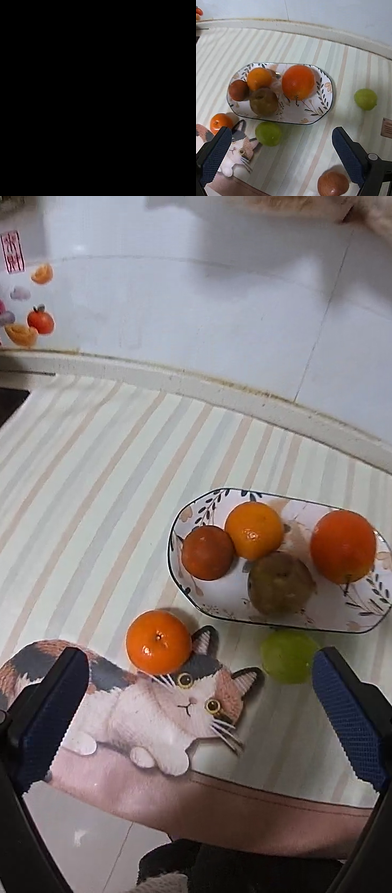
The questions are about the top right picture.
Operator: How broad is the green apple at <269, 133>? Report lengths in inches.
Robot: 2.3
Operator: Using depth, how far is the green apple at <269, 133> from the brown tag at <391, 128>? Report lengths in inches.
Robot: 12.4
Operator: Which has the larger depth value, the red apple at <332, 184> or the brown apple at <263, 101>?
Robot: brown apple
